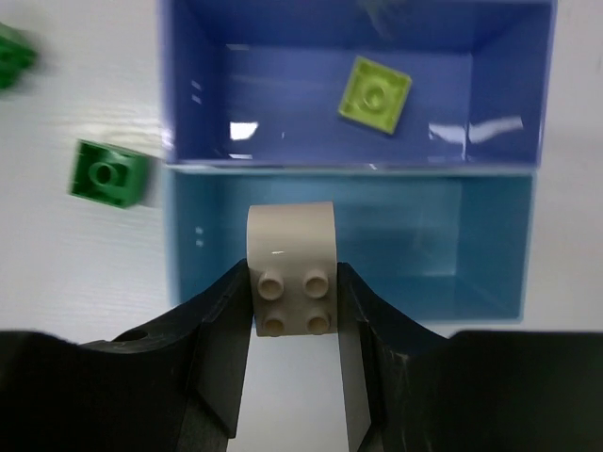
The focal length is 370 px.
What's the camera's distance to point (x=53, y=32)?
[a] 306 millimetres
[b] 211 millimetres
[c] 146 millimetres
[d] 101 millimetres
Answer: [b] 211 millimetres
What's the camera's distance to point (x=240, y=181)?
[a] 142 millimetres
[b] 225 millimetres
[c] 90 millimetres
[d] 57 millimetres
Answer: [b] 225 millimetres
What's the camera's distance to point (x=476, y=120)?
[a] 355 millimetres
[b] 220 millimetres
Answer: [b] 220 millimetres
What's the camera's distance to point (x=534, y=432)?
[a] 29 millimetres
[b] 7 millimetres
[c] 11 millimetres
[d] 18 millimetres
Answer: [a] 29 millimetres
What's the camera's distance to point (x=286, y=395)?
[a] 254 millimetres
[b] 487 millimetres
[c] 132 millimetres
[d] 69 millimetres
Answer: [a] 254 millimetres
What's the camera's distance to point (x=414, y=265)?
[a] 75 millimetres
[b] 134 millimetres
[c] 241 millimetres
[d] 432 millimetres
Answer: [c] 241 millimetres
